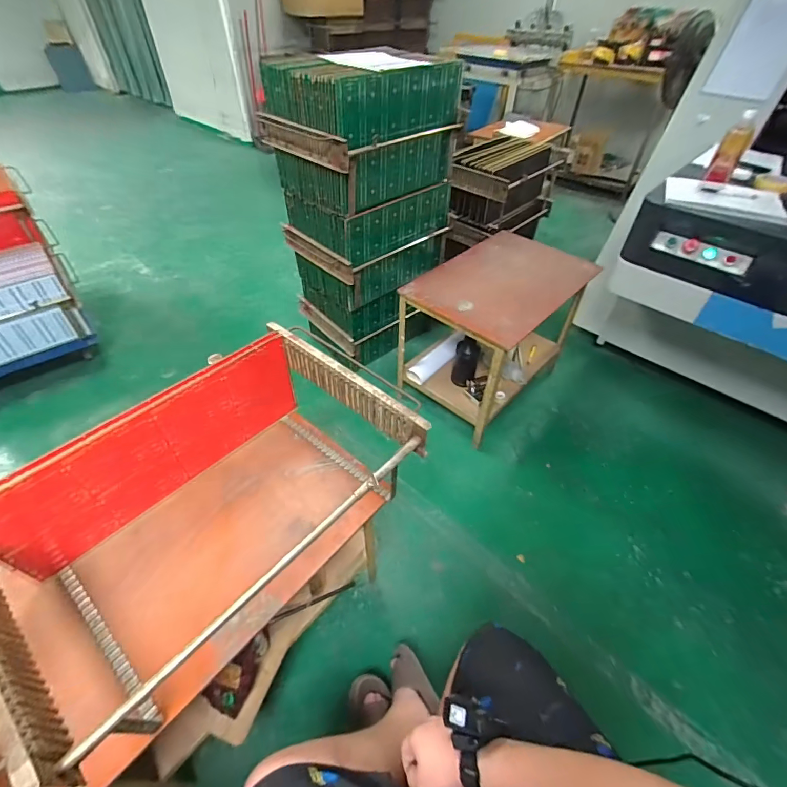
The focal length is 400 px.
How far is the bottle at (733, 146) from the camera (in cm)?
120.8
